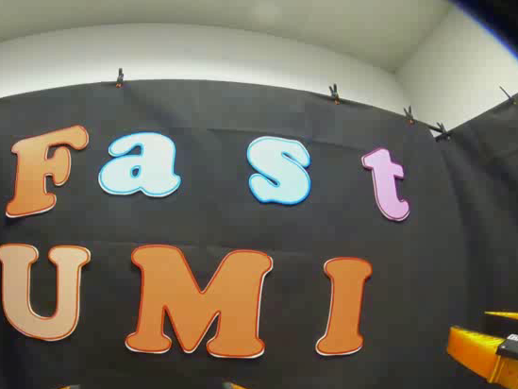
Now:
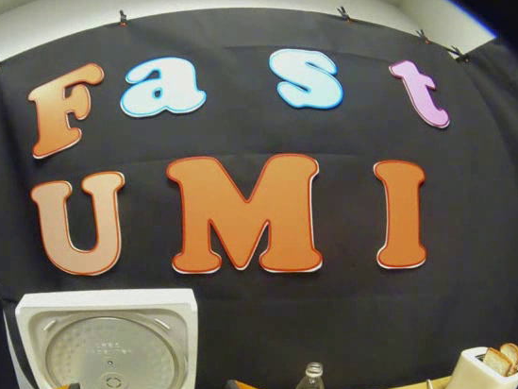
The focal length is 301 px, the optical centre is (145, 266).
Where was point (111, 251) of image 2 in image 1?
[69, 322]
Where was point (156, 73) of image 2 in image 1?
[138, 148]
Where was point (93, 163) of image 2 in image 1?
[63, 233]
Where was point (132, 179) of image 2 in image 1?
[97, 257]
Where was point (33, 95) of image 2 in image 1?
[16, 148]
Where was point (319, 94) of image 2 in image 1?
[287, 189]
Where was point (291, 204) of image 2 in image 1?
[241, 297]
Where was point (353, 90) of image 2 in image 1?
[320, 183]
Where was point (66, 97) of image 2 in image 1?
[48, 158]
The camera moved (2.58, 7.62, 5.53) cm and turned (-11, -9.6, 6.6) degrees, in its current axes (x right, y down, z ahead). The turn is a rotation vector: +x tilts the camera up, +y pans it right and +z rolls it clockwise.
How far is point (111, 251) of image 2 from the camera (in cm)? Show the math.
Match in image 1: (69, 322)
Lens distortion: too large to triangulate
Depth ≈ 84.6 cm
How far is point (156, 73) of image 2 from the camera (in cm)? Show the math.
Match in image 1: (138, 148)
Lens distortion: too large to triangulate
Depth ≈ 72.3 cm
